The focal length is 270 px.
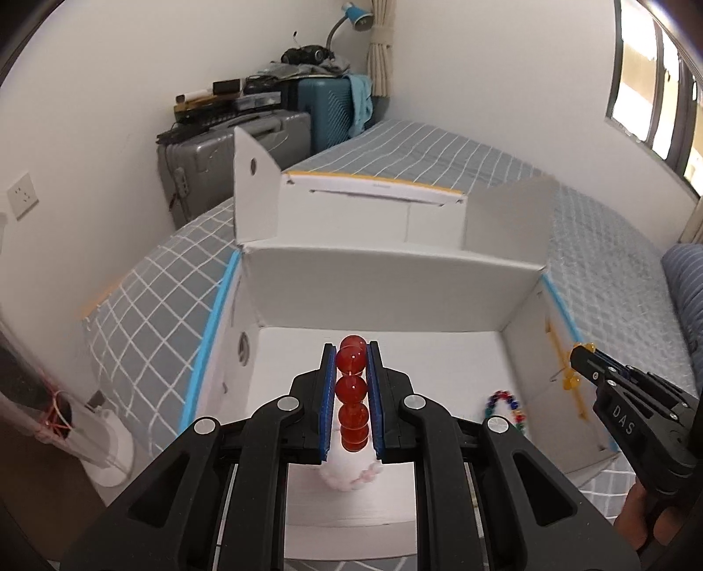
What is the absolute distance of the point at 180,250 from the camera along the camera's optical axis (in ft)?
1.236

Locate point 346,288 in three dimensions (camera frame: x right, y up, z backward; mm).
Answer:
(-3, 0, -266)

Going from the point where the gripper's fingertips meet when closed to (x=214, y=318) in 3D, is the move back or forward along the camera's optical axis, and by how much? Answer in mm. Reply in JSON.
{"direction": "forward", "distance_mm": 41}

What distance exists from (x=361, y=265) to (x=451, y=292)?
0.342 feet

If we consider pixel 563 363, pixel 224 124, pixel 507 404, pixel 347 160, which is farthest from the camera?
pixel 347 160

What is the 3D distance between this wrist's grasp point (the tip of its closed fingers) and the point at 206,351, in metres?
0.096

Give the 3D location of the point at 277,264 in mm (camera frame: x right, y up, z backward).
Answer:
(-65, 22, -241)

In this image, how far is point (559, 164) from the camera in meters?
0.784

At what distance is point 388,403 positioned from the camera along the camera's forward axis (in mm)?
75

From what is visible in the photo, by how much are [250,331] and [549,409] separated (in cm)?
33.9

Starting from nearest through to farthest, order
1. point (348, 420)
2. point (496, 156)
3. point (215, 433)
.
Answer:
point (215, 433), point (348, 420), point (496, 156)

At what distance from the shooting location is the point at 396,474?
20.5 cm

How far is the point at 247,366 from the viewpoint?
249mm

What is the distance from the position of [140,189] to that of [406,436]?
87.3cm

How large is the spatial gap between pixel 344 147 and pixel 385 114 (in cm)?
47.0

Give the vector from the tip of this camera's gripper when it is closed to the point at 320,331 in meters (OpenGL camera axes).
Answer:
(-0.034, -0.015, -0.180)

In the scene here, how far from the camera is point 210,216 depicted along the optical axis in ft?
1.490

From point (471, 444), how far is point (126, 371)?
1.189 ft

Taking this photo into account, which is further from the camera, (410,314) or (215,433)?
(410,314)

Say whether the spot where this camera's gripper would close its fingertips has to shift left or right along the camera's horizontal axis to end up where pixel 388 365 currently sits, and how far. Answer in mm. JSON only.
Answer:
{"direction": "right", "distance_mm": 43}

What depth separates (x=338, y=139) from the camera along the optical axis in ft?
2.871

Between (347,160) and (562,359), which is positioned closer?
(562,359)

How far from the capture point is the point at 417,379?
0.911ft

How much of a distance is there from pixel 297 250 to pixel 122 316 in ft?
0.960

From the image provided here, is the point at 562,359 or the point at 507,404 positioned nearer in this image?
the point at 562,359

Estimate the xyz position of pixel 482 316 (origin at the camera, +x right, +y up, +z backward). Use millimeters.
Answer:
(166, -35, -306)

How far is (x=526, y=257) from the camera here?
0.941ft
